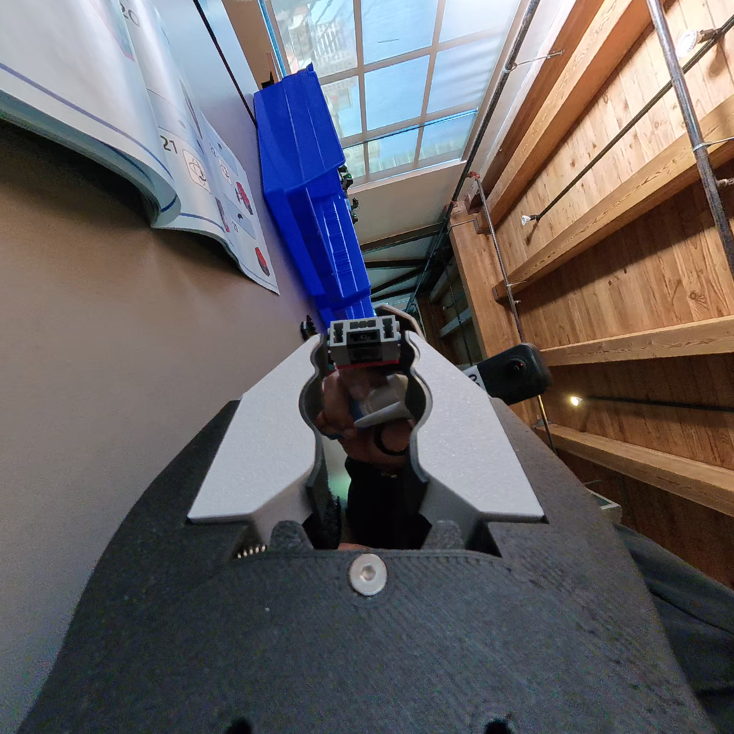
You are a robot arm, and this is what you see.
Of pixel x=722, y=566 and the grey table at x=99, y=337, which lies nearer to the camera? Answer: grey table at x=99, y=337
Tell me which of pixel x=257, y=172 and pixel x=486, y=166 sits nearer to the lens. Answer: pixel x=257, y=172
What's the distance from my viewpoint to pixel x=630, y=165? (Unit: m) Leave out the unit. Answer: 2.66
